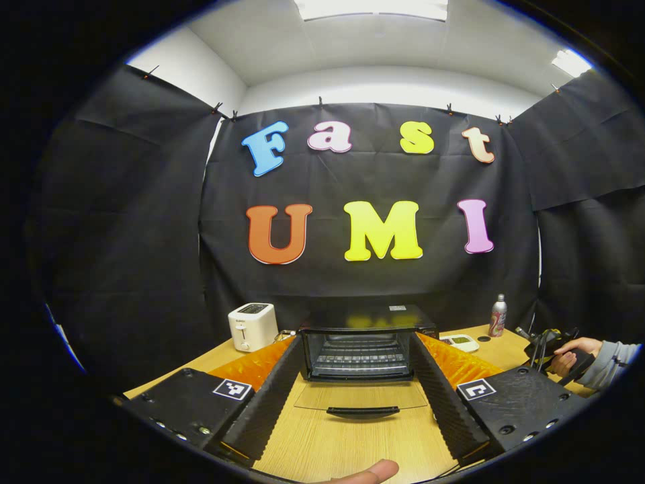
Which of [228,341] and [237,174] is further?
[237,174]

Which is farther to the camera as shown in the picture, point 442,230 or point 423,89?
point 423,89

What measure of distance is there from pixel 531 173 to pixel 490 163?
260 mm

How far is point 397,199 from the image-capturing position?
91.0 cm

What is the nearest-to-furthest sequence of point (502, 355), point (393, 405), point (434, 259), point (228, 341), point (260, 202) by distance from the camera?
point (393, 405) → point (502, 355) → point (228, 341) → point (434, 259) → point (260, 202)

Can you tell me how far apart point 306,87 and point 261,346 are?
1640 mm

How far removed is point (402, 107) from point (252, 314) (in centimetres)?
139.7

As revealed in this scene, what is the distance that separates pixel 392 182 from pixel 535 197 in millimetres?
768

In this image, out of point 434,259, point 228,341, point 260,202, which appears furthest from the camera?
point 260,202

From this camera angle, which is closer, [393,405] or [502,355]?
[393,405]

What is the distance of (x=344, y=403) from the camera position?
33.5 cm

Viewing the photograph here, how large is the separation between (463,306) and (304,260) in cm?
73.8

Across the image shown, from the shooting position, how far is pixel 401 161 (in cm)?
94.0

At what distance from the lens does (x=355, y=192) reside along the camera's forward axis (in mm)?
939

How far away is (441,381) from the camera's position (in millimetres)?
68

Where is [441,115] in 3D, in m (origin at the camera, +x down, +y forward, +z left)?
(-0.888, 0.941, -0.674)

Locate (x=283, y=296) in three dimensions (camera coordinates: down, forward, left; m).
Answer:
(0.263, 0.887, 0.172)

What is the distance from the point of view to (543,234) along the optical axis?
1.978 feet

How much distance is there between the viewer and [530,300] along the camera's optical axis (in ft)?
1.961

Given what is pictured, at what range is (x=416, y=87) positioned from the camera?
103.9cm

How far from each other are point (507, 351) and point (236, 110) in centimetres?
194.5

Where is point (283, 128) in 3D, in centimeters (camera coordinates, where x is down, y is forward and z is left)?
(-71.4, 103.5, 24.9)

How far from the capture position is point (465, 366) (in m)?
0.076
